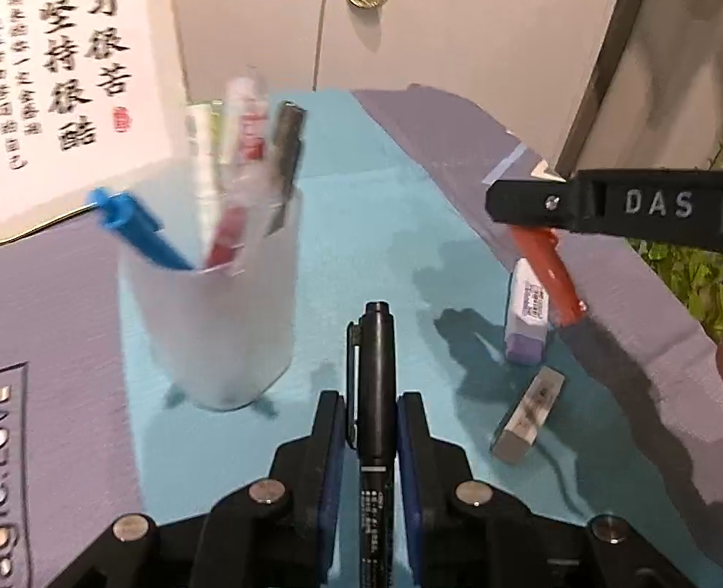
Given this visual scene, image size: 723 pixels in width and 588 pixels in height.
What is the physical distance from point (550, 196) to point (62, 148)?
0.315 metres

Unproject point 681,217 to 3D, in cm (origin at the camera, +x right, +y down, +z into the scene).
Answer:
(7.6, -1.8, 8.5)

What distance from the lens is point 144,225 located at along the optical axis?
12.4 centimetres

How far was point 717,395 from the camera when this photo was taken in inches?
9.46

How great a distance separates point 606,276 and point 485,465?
0.201m

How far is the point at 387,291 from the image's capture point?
0.892ft

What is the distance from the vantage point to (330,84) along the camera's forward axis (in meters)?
0.635

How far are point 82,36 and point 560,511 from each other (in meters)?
0.424

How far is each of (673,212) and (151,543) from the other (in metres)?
0.130

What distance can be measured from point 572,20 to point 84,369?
857 mm

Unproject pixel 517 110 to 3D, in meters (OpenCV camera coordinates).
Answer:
(0.292, -0.347, 0.754)

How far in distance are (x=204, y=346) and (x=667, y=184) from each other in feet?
0.531

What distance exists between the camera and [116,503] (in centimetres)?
16.0

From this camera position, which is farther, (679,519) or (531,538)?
(679,519)

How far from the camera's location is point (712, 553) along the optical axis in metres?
0.161

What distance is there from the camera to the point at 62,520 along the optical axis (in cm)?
14.7

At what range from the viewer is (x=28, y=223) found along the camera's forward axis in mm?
257

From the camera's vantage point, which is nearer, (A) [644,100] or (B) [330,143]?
(B) [330,143]

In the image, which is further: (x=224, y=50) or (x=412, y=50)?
(x=412, y=50)

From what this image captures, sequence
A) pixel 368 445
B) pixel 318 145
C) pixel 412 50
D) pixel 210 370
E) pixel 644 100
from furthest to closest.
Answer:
pixel 644 100
pixel 412 50
pixel 318 145
pixel 210 370
pixel 368 445

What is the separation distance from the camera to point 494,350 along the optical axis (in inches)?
9.85

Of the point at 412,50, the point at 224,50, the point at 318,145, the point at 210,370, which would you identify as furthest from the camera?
the point at 412,50

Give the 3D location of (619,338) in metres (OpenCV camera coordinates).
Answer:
(0.177, 0.030, 0.269)
